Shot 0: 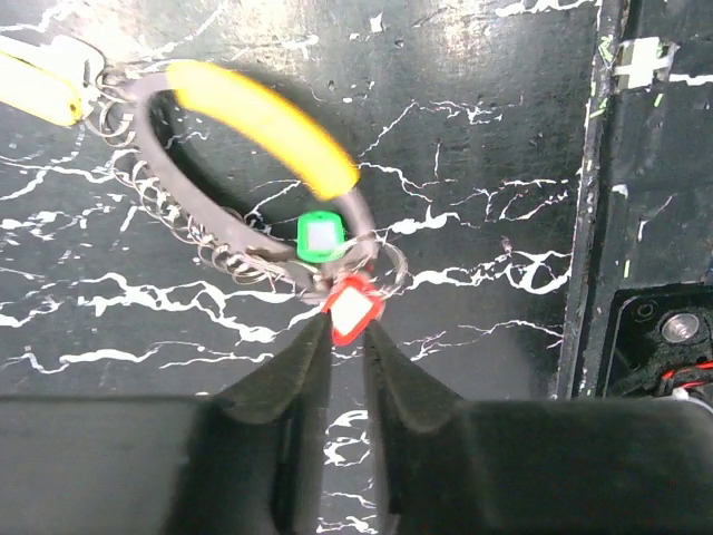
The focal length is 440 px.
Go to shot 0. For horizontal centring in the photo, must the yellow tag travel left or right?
right
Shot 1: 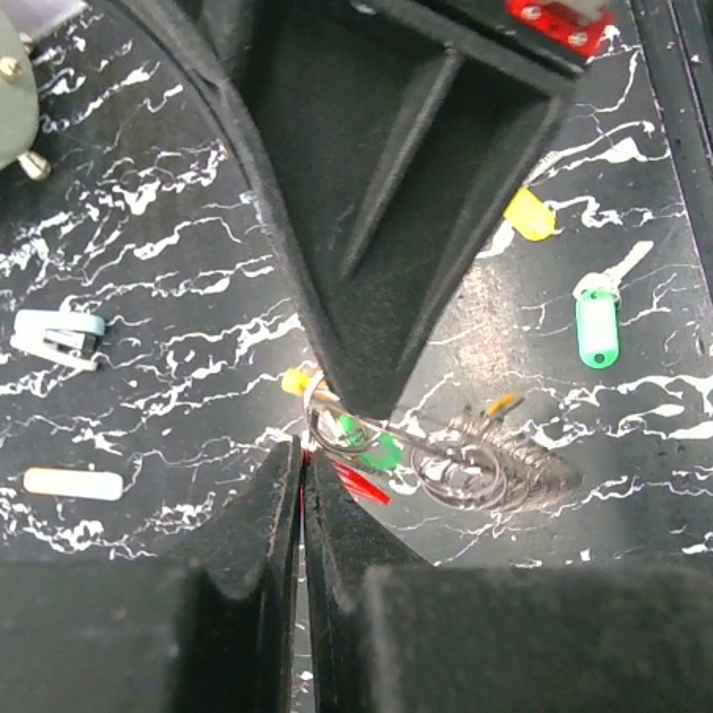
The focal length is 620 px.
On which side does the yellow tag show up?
right
